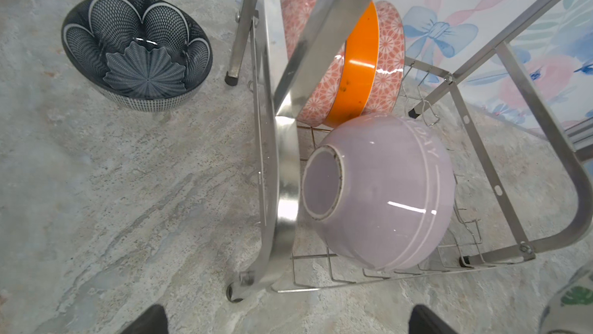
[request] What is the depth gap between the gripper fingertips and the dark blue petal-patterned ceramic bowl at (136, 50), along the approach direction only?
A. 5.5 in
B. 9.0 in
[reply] B
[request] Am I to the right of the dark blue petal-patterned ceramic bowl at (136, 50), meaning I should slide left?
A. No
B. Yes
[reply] B
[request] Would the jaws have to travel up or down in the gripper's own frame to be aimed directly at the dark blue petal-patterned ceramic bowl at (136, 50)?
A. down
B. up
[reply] B
